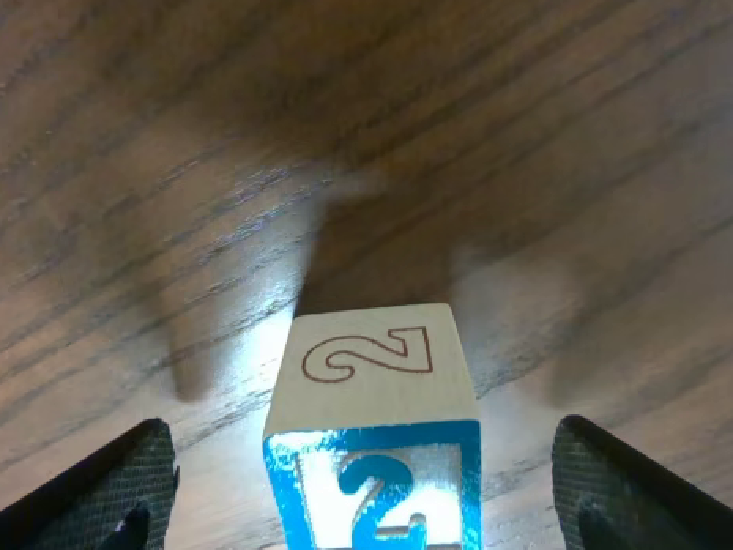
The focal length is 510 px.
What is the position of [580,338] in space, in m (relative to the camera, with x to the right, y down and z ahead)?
(0.040, 0.012, 0.096)

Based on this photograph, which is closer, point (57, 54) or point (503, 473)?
point (57, 54)

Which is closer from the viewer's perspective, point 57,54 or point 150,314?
point 57,54

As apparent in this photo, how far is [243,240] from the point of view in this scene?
3.46 inches

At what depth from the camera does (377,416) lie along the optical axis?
0.224 ft

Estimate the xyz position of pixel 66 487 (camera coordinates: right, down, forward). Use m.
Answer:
(-0.040, 0.028, 0.066)

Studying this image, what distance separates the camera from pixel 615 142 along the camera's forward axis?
0.080 metres

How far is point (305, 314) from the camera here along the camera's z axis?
0.308 ft

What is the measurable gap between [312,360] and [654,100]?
0.215 feet

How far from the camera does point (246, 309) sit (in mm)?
94

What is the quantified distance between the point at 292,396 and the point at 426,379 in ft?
0.064

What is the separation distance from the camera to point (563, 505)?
0.093 m

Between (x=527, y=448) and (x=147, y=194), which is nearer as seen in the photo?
(x=147, y=194)

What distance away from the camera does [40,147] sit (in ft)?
0.266

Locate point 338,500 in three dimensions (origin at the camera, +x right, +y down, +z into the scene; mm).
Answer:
(-4, 32, 73)

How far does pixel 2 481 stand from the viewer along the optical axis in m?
0.115

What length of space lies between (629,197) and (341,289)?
0.165ft

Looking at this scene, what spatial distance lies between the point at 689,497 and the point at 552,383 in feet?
0.122

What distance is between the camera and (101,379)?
0.102 m

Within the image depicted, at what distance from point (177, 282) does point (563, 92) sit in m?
0.071

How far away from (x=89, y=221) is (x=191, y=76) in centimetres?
3.2
